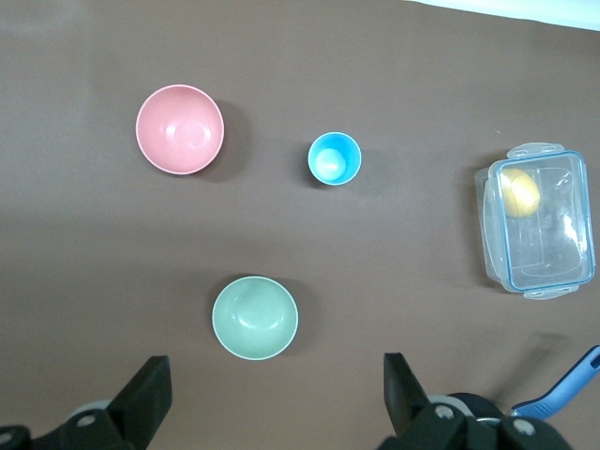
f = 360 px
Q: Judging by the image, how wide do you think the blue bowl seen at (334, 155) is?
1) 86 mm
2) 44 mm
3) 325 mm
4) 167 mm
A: 1
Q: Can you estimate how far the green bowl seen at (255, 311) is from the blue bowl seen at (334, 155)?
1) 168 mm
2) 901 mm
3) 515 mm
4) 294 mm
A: 4
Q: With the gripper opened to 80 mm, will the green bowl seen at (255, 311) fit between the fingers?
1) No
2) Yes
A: 1
